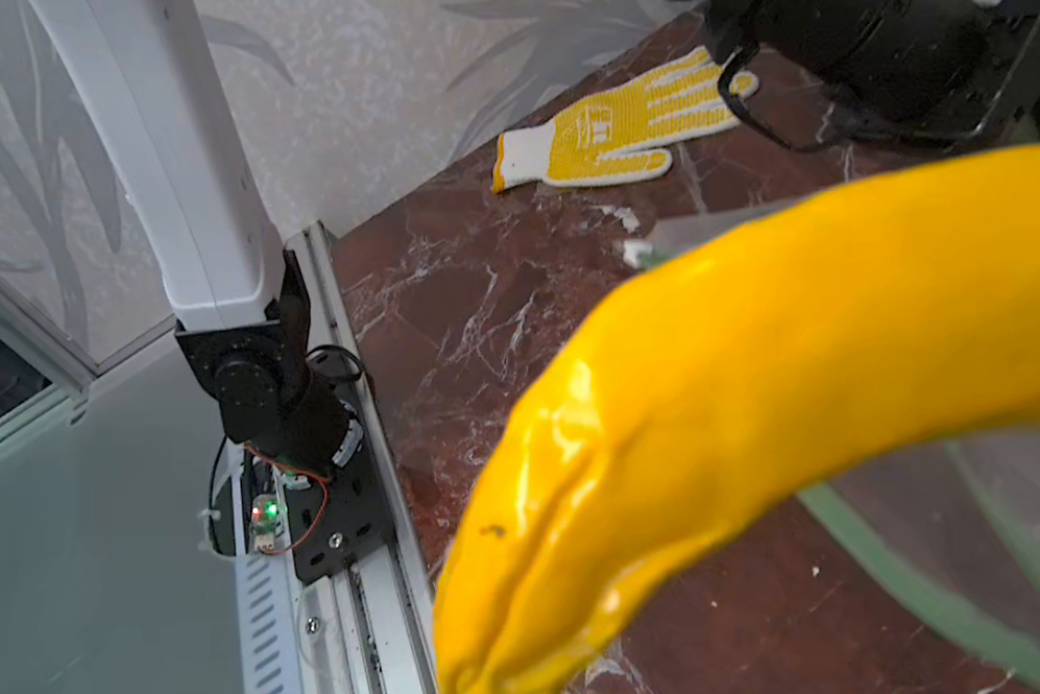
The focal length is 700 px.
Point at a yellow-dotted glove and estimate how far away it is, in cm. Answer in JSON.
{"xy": [615, 133], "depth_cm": 61.2}
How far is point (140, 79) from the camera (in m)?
0.298
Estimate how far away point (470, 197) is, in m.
0.661
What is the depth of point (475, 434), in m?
0.480
